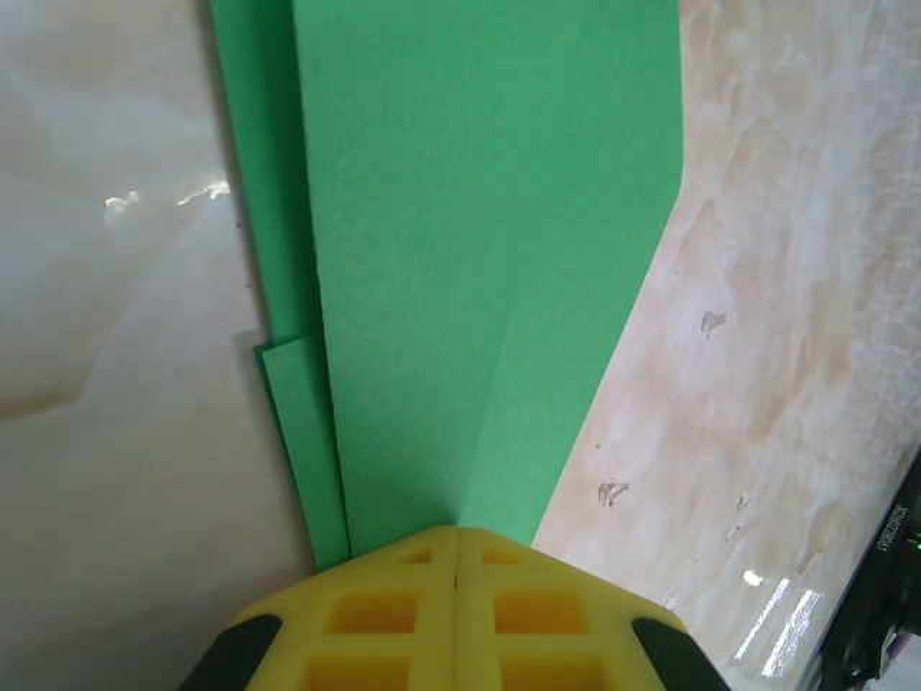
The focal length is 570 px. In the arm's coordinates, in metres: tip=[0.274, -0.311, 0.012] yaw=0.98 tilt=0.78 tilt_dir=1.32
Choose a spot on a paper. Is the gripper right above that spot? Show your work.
Paper: pixel (475, 216)
Spot straight below the gripper: (447, 551)
Error right in the image ~ 0.003 m
Error up in the image ~ 0.055 m
Image right, in the arm's axes = (cos(yaw), sin(yaw)) = (cos(0.98), sin(0.98)) = (0.557, 0.830)
Image up, in the arm's axes = (-sin(yaw), cos(yaw)) = (-0.830, 0.557)
Move = error right * image right + error up * image up = 0.003 * (0.557, 0.830) + 0.055 * (-0.830, 0.557) = (-0.044, 0.033) m
Target = tip + move = (0.274, -0.311) + (-0.044, 0.033) = (0.230, -0.278) m
Length of the move = sqrt((-0.044)**2 + 0.033**2) = 0.055 m
Lined up (within 0.02 m)? 0.055 >= 0.02, so no
